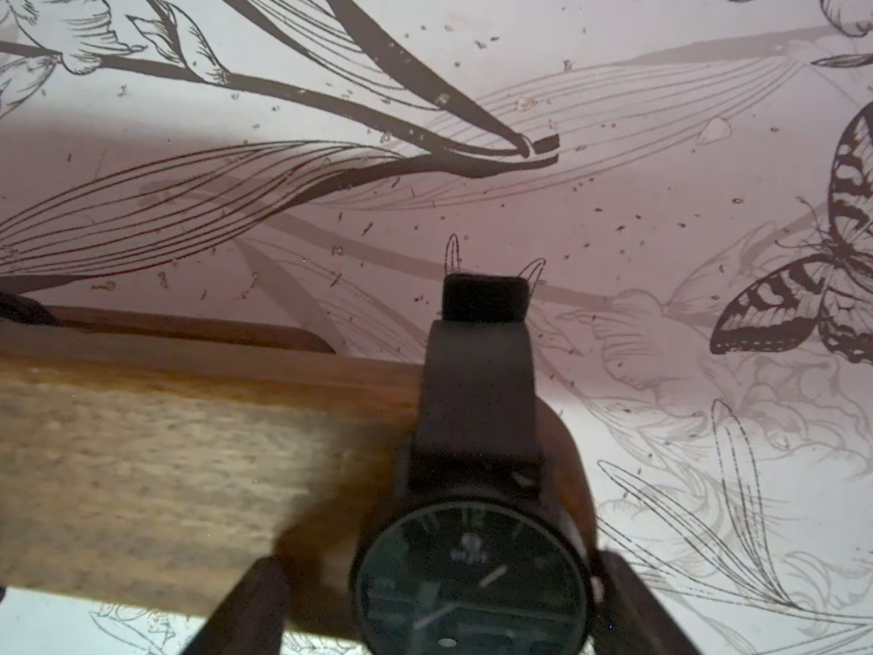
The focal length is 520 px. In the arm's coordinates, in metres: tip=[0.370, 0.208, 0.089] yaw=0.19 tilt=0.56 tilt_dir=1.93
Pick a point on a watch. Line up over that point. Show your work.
Watch: at (472, 579)
Where the gripper would land: (439, 586)
Error right in the image ≈ 0.007 m
Error up in the image ≈ 0.010 m
Image right, in the arm's axes = (cos(yaw), sin(yaw)) = (cos(0.19), sin(0.19)) = (0.982, 0.189)
Image up, in the arm's axes = (-sin(yaw), cos(yaw)) = (-0.189, 0.982)
Move = error right × image right + error up × image up = 0.007 × (0.982, 0.189) + 0.010 × (-0.189, 0.982) = (0.005, 0.011) m
Target = tip + move = (0.370, 0.208) + (0.005, 0.011) = (0.375, 0.219) m
Distance to move = √(0.005² + 0.011²) = 0.012 m
Lined up before moving (within 0.02 m)? 0.012 < 0.02, so yes
